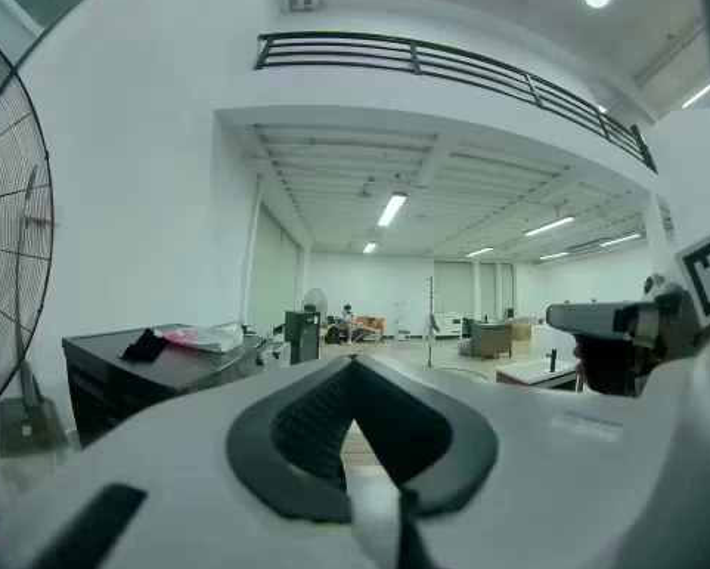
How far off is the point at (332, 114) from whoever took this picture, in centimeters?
About 138.0 centimeters from the camera.
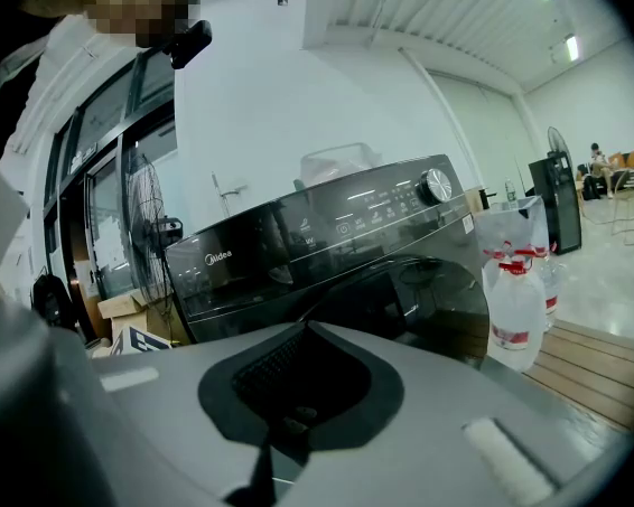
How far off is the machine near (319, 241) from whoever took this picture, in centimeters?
About 24.1 centimeters from the camera.
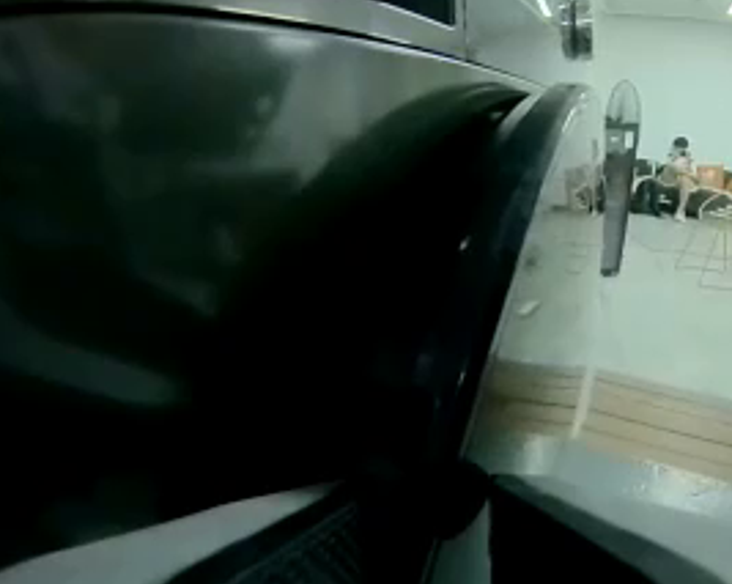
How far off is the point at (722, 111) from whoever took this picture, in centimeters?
About 374.2 centimeters from the camera.
